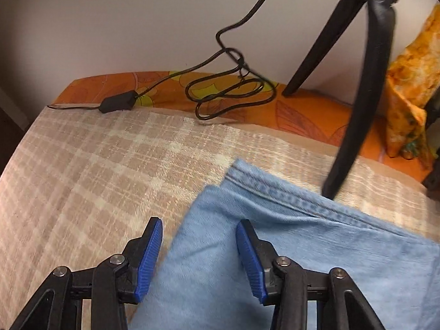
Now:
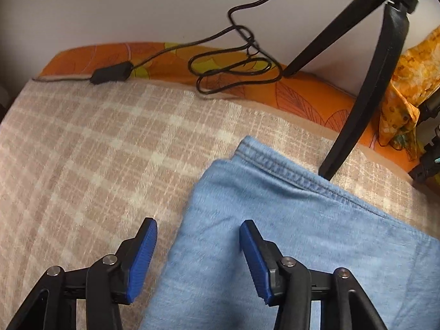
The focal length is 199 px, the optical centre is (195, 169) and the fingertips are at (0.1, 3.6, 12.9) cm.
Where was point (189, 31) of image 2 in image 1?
[191, 57]
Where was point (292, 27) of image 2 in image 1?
[284, 45]
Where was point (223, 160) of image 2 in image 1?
[213, 186]
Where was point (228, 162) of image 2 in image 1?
[217, 187]
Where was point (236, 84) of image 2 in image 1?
[232, 108]
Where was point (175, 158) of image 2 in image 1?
[173, 183]
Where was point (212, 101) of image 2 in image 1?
[211, 126]
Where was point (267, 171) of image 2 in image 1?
[257, 193]
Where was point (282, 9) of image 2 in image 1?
[270, 28]
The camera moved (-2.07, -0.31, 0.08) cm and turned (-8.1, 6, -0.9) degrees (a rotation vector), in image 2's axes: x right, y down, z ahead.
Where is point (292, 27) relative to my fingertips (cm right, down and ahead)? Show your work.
In image 1: (284, 45)
Lens distortion: too large to triangulate
Depth ≈ 15.1 cm
Right of the camera ≈ 10.2 cm
Down from the camera ≈ -15.0 cm
From the fingertips = (right, down, depth) − fingertips = (10.2, -15.0, 15.1) − (0.1, 3.6, 12.9) = (10.1, -18.6, 2.2) cm
Between the fingers? no
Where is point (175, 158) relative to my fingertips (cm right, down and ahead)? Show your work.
In image 1: (173, 183)
Lens distortion: small
With the camera's turn undone = (173, 183) rotated by (8.1, -6, 0.9) degrees = (152, 154)
Parallax in x = 152 − 175 = -23 px
Pixels from centre = 152 − 195 = -43 px
Depth = (focal length × move right − pixels from centre × move ahead) ÷ parallax = (199 × (-2.07) − (-43) × 0.08) ÷ (-23) = (-411.93 − (-3.44)) ÷ (-23) = -408.49 ÷ (-23) = 17.8 cm
Right of the camera = (x − centre x) × depth ÷ focal length = (175 − 195) × 17.8 ÷ 199 = -1.8 cm
Down from the camera = (y − centre y) × depth ÷ focal length = (158 − 169) × 17.8 ÷ 199 = -1.0 cm
From the fingertips = (right, down, depth) − fingertips = (-1.8, -1.0, 17.8) − (0.1, 3.6, 12.9) = (-1.9, -4.6, 4.9) cm
Between the fingers? no
